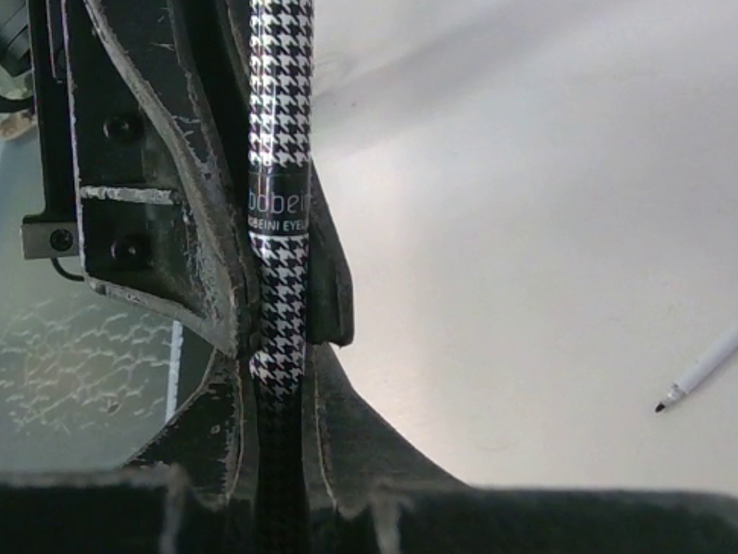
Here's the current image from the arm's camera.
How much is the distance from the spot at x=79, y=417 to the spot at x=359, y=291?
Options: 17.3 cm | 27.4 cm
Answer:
27.4 cm
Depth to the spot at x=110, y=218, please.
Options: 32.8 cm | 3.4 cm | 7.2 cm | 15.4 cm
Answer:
15.4 cm
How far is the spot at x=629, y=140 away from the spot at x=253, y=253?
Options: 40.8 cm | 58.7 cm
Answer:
40.8 cm
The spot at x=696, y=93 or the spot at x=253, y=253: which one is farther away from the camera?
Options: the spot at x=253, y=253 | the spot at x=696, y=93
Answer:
the spot at x=696, y=93
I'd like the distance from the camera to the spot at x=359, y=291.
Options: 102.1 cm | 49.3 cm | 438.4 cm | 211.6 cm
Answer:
49.3 cm
